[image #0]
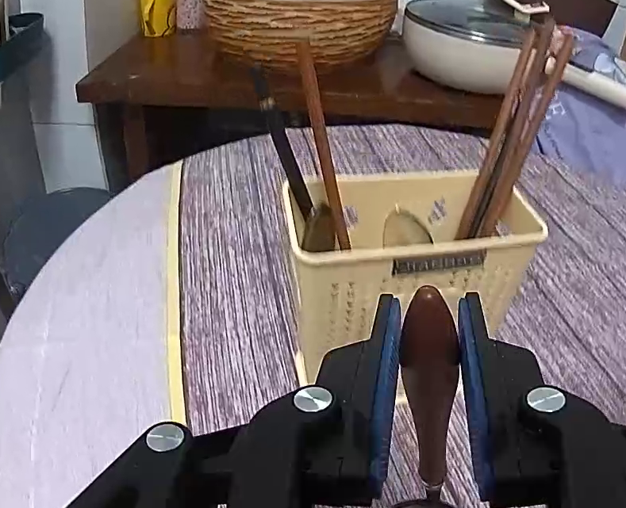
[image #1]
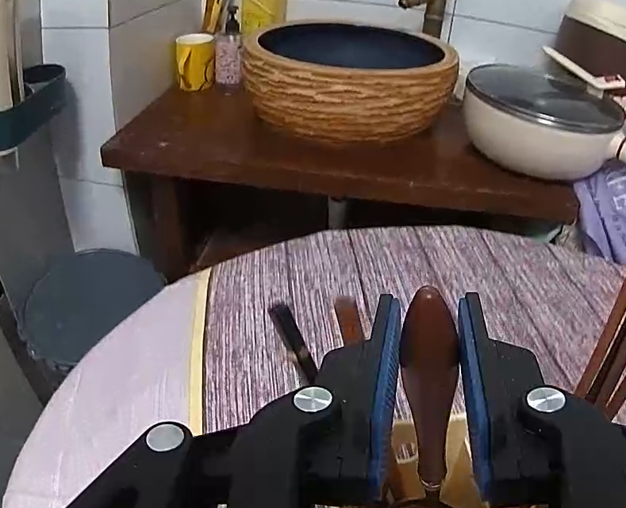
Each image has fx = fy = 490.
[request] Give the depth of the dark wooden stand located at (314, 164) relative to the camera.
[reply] 73.0 cm
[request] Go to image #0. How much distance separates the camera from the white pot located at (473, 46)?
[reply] 71.0 cm
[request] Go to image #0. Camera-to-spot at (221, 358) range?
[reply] 37.0 cm
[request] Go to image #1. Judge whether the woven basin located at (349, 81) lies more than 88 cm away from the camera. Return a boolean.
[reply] False
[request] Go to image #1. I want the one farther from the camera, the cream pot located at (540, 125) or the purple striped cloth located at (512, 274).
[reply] The cream pot
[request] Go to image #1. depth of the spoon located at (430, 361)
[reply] 12.0 cm
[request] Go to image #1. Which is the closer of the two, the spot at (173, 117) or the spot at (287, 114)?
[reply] The spot at (287, 114)
